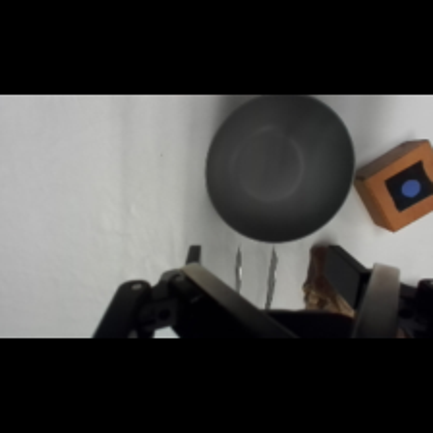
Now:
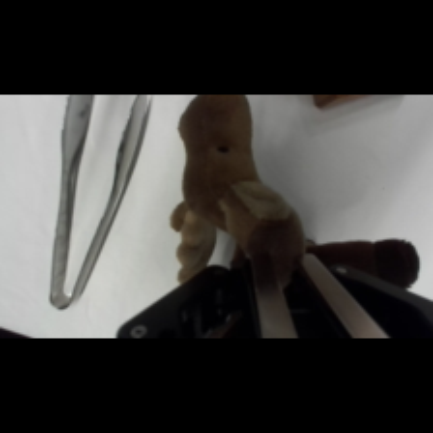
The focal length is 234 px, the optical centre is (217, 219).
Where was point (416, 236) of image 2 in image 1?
out of view
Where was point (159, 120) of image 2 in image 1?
[279, 260]
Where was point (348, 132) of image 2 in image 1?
[398, 231]
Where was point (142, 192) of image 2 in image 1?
[277, 300]
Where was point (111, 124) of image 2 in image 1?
[251, 270]
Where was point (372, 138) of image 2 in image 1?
[414, 230]
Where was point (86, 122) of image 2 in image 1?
[237, 273]
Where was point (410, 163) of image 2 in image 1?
out of view
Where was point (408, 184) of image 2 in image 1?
out of view
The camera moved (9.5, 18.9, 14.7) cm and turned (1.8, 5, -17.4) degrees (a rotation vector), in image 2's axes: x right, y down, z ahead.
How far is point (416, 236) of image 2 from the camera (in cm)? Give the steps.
Match in image 1: out of view, so can't triangulate
Depth by eye ≈ 24.5 cm
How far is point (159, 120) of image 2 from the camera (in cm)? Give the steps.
Match in image 1: (279, 260)
Lens distortion: small
Corrected for the turn = (279, 260) rotated by (-1.8, -5, 17.4) degrees = (242, 280)
Parallax in y = 280 − 120 = 160 px
Pixels from centre = 280 − 219 = 61 px
Depth = (focal length × move down − pixels from centre × move ahead) ÷ parallax = (234 × 18.9 − 61 × 14.7) ÷ 160 = (4422.6 − 896.7) ÷ 160 = 3525.9 ÷ 160 = 22.0 cm
